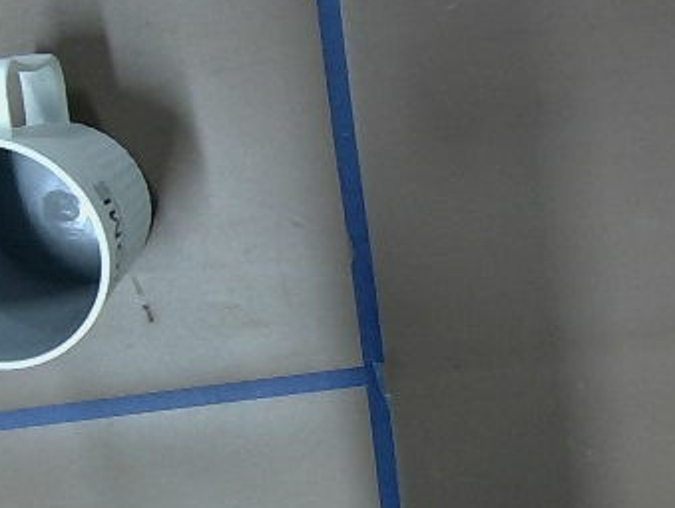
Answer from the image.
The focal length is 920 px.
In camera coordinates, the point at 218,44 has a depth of 40cm.
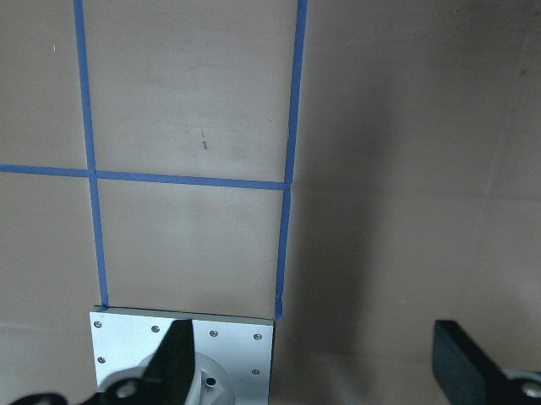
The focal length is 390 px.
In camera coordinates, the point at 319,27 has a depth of 41cm.
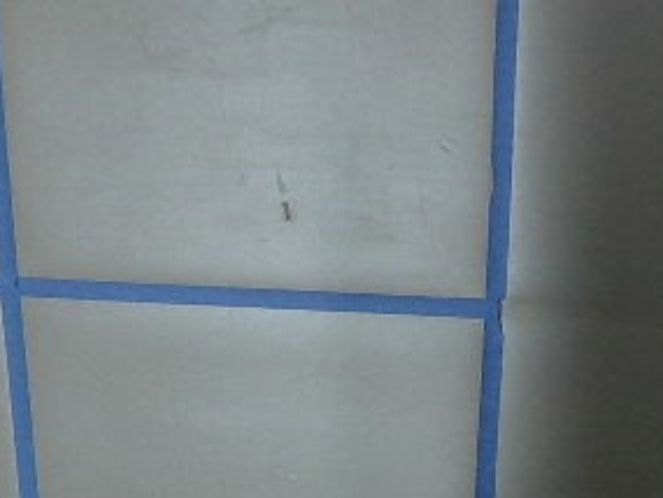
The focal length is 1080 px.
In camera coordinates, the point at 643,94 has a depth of 48cm.
